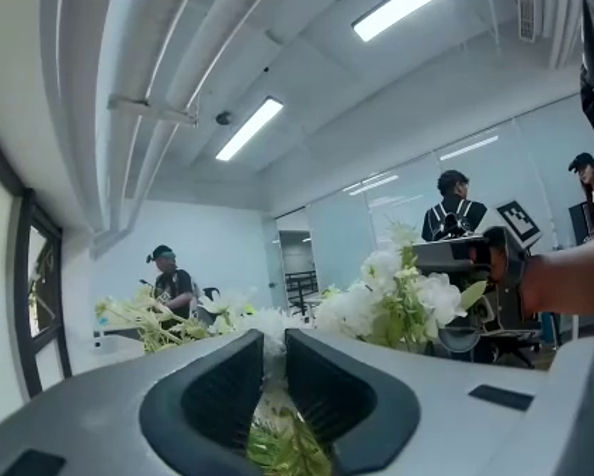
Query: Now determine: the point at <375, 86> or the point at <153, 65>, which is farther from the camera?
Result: the point at <375, 86>
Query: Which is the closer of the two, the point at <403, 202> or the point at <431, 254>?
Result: the point at <431, 254>
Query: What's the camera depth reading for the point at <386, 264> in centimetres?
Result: approximately 20 cm
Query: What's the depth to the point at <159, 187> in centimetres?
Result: approximately 279 cm
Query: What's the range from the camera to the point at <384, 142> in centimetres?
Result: approximately 266 cm
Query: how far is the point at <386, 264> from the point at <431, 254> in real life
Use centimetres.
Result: approximately 6 cm
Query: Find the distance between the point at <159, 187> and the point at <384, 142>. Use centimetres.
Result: approximately 334 cm
